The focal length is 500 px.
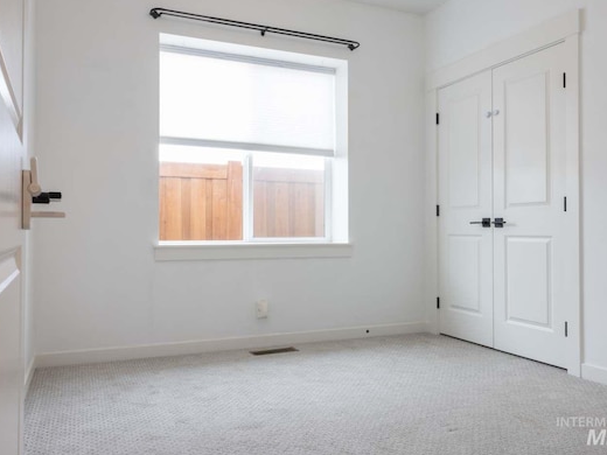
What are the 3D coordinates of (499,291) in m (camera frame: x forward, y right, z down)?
(3.59, 1.39, 0.45)

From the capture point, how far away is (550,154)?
3204 mm

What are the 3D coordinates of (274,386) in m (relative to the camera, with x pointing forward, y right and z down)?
(2.71, -0.16, 0.86)

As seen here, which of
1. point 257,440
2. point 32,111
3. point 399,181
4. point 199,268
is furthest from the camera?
point 399,181

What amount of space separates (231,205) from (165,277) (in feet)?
2.48

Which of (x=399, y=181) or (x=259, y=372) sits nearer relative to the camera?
(x=259, y=372)

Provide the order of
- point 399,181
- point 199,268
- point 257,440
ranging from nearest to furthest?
point 257,440, point 199,268, point 399,181

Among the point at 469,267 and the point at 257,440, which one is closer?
the point at 257,440

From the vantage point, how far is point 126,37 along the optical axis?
10.9 feet

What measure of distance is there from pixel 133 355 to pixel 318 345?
130 cm

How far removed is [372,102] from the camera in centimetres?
414

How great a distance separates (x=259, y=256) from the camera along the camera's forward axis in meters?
3.71

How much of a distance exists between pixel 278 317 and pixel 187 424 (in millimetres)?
1632

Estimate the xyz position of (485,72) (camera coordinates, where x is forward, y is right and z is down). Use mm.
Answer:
(3697, 1335, -1139)

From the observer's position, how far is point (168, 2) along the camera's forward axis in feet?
11.3

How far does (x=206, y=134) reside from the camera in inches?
144

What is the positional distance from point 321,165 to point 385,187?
1.86 feet

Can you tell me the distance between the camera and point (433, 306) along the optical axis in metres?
4.22

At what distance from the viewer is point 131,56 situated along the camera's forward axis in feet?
10.9

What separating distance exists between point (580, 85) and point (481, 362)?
1.80m

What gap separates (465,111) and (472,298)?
1438 mm

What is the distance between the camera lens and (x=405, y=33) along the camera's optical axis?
14.0ft

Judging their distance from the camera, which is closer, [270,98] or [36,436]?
[36,436]
